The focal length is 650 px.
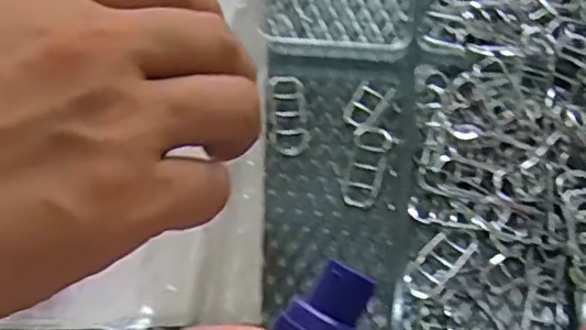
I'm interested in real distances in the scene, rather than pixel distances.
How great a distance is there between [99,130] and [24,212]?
2.7 cm

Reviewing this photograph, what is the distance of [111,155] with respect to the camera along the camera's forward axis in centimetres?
17.5

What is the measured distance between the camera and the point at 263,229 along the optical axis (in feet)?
1.327

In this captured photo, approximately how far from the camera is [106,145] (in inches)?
6.87

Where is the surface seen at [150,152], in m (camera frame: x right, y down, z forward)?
(-0.039, -0.003, 0.183)

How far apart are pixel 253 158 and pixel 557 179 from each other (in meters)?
0.185

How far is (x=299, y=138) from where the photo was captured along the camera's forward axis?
412 millimetres

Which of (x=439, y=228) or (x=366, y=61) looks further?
(x=366, y=61)

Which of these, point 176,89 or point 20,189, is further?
point 176,89

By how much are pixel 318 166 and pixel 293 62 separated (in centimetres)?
7.7

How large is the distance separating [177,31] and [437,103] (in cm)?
23.4

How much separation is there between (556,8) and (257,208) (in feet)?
0.756

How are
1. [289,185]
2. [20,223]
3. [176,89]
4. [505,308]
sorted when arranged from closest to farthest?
[20,223]
[176,89]
[505,308]
[289,185]

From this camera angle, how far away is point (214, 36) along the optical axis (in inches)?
8.20

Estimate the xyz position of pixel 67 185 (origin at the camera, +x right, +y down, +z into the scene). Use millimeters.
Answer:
(-55, 5, 167)

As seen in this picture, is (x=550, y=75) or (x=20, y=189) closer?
(x=20, y=189)

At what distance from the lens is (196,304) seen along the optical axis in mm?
384

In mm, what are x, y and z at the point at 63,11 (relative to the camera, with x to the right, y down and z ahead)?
(-61, -41, 181)

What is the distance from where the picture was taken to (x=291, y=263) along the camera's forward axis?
399mm

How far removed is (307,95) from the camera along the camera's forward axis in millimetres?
427

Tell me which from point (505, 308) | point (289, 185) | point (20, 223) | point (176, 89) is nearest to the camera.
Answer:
point (20, 223)

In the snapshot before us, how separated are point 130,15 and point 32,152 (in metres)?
0.051

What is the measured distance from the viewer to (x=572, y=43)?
383mm
